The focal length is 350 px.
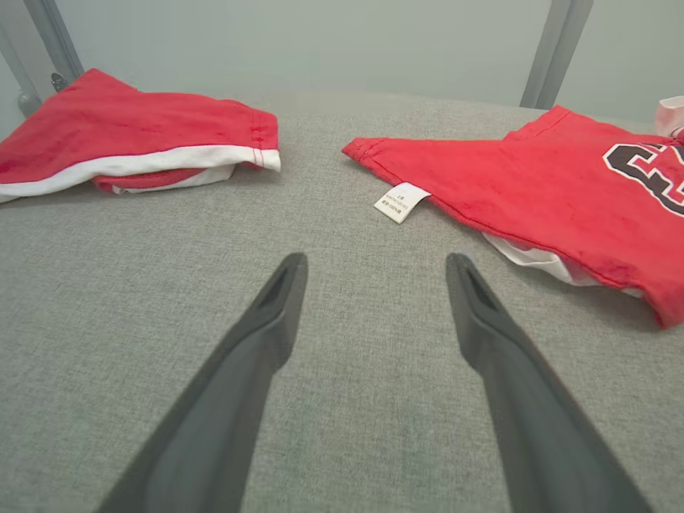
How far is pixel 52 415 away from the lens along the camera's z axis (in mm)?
152

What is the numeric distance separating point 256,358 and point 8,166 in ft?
0.969

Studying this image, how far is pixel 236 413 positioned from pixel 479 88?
726mm

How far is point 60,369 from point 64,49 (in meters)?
0.783

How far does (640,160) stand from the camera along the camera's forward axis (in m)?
0.222

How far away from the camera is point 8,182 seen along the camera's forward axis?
249mm

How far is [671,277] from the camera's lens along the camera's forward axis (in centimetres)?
16.1

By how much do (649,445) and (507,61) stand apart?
65.6cm

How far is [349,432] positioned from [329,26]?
65.0 cm

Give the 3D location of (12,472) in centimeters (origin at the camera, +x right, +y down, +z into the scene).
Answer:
(-13.1, 8.6, 13.9)

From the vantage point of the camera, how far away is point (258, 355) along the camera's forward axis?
0.255ft

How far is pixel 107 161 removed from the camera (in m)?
0.229

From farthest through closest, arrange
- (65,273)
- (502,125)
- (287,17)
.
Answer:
(287,17) > (502,125) > (65,273)

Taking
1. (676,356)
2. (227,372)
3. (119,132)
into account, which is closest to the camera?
(227,372)

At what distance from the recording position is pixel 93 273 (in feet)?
0.646

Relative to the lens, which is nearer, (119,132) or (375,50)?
(119,132)

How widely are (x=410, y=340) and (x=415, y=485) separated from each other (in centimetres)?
5.8

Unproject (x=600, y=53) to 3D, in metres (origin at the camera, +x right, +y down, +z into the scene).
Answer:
(0.456, -0.360, 0.561)

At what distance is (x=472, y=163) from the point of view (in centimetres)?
23.1

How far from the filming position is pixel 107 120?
24.2 cm

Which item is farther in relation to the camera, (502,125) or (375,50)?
(375,50)

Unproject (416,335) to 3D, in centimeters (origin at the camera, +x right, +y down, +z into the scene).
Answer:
(3.6, 3.8, 16.8)

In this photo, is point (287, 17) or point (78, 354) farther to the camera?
point (287, 17)
